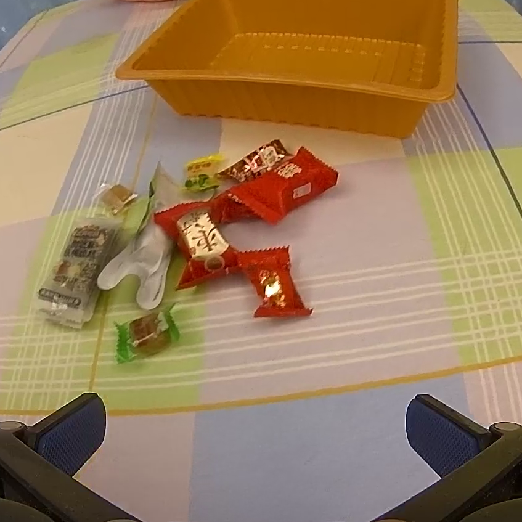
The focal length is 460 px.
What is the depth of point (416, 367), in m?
0.241
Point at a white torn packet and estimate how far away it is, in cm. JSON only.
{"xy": [140, 265], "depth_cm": 28.5}
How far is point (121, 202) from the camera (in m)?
0.343
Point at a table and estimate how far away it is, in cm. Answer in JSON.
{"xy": [492, 244], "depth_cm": 27.3}
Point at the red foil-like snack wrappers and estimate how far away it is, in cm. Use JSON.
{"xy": [285, 185], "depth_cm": 29.5}
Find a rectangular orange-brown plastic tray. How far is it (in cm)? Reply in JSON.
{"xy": [294, 99], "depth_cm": 33.2}
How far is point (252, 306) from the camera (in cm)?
28.2
